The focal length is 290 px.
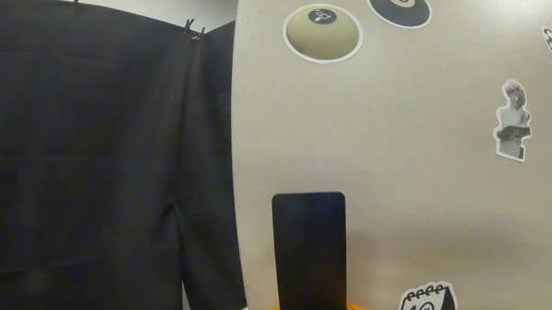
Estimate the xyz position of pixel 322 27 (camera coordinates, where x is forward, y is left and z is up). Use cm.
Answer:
(16.2, -2.5, 9.1)

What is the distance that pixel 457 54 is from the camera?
0.156m

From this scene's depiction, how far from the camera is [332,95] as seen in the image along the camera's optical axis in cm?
15.8

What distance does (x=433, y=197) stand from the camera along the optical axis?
0.478ft

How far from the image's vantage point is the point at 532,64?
15.2 centimetres

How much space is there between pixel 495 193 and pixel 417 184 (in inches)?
2.30

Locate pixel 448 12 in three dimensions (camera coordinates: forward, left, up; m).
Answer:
(0.160, -0.115, 0.125)

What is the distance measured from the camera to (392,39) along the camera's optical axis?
0.160 meters

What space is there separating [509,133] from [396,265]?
0.416 ft

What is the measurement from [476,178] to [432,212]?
0.039 meters

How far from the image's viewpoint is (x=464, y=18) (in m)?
0.159

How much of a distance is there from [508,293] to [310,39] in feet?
0.788

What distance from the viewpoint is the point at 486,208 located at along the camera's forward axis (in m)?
0.143

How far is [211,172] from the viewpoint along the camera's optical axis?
2.410 feet

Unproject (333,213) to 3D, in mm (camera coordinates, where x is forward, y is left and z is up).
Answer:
(120, -24, -28)

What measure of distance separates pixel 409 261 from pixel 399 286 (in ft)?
0.062

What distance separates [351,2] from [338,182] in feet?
0.443

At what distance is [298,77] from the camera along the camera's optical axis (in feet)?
0.524
